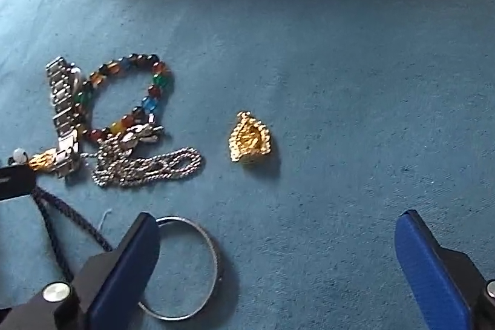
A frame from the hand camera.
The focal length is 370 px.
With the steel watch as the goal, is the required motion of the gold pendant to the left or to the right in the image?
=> Left
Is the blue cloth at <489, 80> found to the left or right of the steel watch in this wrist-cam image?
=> Right
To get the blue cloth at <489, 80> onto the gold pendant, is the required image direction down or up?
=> Down
